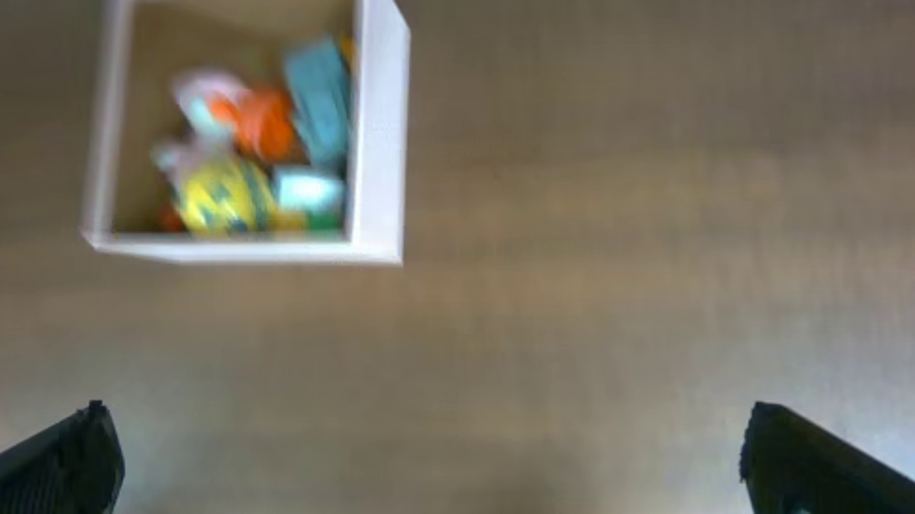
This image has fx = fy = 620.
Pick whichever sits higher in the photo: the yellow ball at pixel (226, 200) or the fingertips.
The yellow ball at pixel (226, 200) is higher in the photo.
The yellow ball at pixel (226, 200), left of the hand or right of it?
Left, no doubt.
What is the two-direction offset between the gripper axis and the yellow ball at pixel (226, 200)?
Move the gripper 12.7 cm left and 8.6 cm down.
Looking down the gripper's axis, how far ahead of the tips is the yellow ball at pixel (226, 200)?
Something like 29.7 cm.
